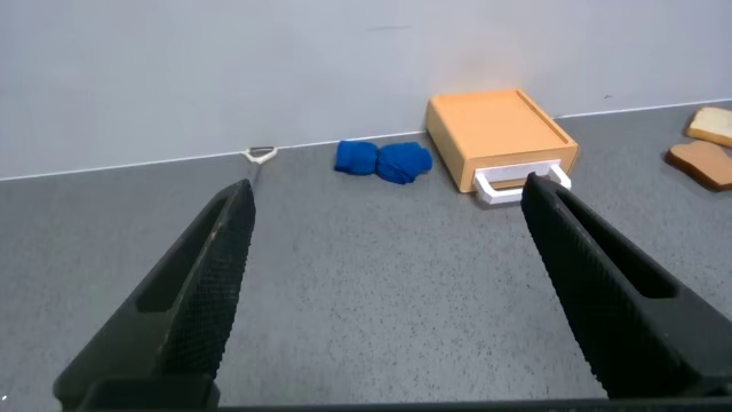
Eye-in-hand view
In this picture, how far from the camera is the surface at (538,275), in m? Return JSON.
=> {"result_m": 0.514}
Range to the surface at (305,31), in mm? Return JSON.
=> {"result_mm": 622}
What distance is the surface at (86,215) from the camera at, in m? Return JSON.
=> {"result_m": 0.629}
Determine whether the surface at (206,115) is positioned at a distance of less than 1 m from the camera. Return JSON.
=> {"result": true}
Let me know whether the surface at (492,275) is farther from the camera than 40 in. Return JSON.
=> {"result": false}
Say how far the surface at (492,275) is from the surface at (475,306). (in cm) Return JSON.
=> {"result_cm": 5.9}
